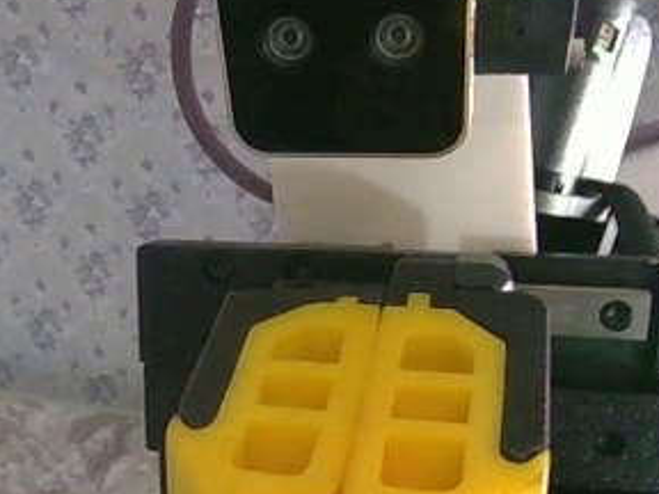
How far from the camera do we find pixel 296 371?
5.07 inches

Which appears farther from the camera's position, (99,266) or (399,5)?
(99,266)

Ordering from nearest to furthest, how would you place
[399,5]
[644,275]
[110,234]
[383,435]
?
[383,435], [399,5], [644,275], [110,234]

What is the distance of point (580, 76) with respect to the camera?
0.752ft

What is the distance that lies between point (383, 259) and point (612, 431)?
5.2cm

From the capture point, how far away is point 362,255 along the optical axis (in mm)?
164

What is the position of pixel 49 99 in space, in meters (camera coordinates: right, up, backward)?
(-0.248, 0.129, -0.797)

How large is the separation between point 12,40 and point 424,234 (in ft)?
2.285

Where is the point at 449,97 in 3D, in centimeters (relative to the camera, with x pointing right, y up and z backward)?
(2.0, 2.4, -15.2)

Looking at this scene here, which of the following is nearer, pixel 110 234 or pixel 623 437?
pixel 623 437

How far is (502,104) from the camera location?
165 millimetres

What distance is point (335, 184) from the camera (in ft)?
0.575

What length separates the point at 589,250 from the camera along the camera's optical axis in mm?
263

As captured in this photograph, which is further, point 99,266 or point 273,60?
point 99,266

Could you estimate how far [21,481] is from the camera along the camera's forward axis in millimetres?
688

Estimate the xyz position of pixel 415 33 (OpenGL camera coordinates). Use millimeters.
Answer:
(13, 34, -147)

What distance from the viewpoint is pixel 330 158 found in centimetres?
17.3

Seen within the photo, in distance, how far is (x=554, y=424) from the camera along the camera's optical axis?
0.165 m

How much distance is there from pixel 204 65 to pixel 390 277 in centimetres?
62.2

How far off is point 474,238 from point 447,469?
0.072 metres

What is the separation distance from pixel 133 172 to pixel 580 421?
684 millimetres

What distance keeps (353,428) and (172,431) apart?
0.080ft

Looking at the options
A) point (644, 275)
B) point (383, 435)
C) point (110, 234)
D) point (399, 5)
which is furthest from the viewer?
point (110, 234)
